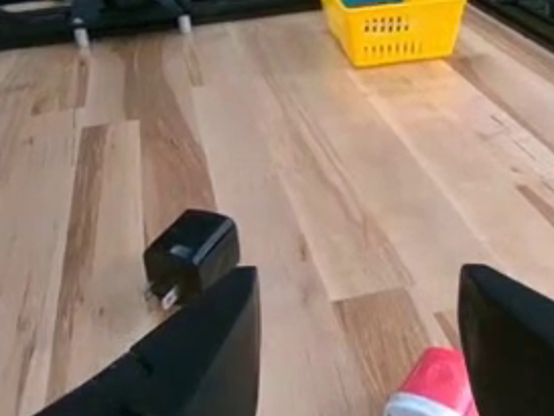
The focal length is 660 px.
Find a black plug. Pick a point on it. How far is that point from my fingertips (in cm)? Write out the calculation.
Where the fingertips would meet: pixel (369, 290), depth ≈ 10.9 cm
Black plug: pixel (189, 256), depth ≈ 30.9 cm
Ahead = object depth − fingertip depth = 30.9 − 10.9 = 20.0 cm
Right of the fingertips ≈ -6.5 cm
Down from the fingertips ≈ 1.8 cm
Straight-line distance = √(ahead² + right² + down²) = √(20.0² + (-6.5)² + 1.8²) = 21.1 cm
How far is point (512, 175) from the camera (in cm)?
41.9
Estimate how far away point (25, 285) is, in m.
0.353
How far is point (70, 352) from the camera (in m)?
0.305
